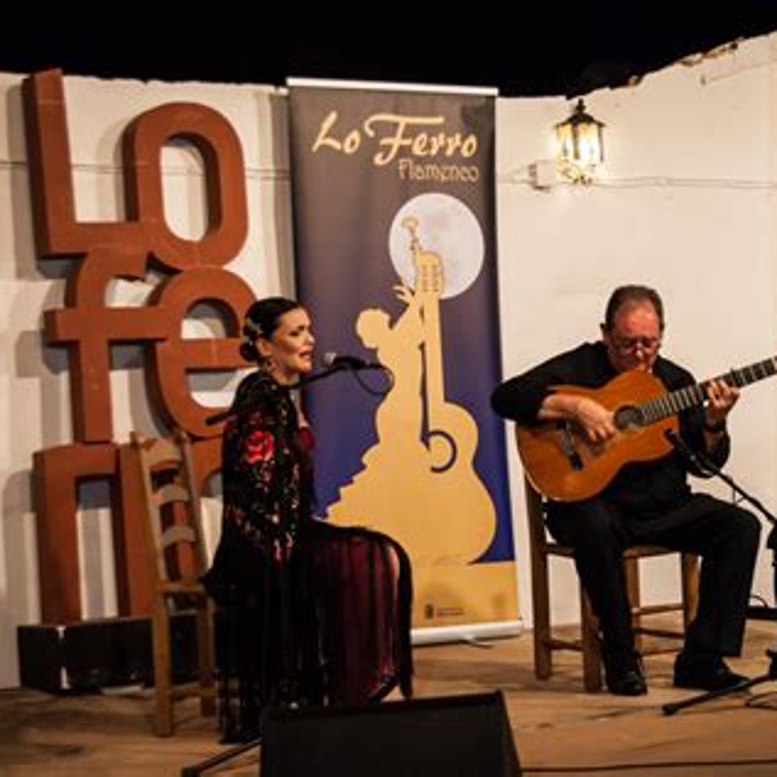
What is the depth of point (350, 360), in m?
3.826
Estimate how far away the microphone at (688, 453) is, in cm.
484.4
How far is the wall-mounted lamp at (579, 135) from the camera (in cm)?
650.8
